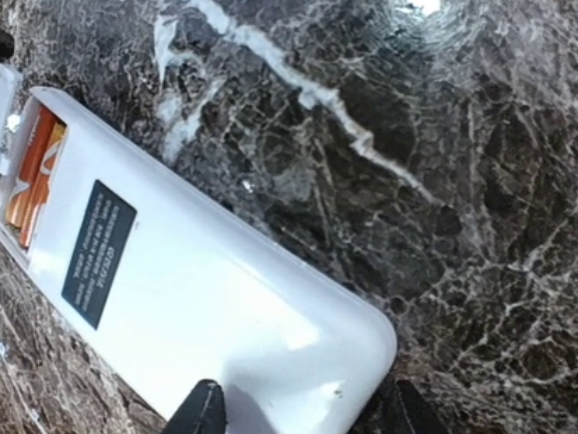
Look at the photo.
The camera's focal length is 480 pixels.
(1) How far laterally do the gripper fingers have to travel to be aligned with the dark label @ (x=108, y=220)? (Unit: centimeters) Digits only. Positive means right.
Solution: -5.0
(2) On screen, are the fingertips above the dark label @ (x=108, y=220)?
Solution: no
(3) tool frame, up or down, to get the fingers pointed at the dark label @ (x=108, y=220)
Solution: up
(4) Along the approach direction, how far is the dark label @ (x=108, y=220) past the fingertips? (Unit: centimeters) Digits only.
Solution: 3.3
